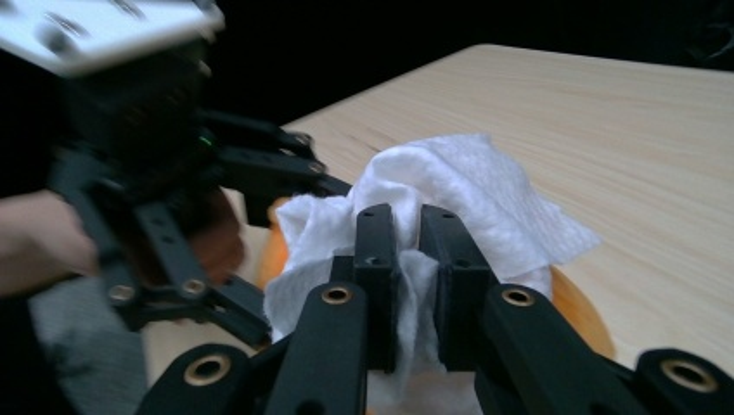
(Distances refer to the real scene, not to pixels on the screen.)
**Question:** So how far is point (205, 317) from point (480, 208)? A rough figure will do.
**Answer:** roughly 10 centimeters

**Question:** the depth at point (705, 234)? A rough figure will do.
**Answer:** Maybe 24 centimeters.

**Question:** Point (324, 253) to point (705, 234), how far? A rough figure will do.
**Answer:** Straight line: 27 centimeters.

**Question:** Who is nearer to the camera, point (480, 208) or point (205, 317)?
**Answer:** Point (480, 208), it seems.

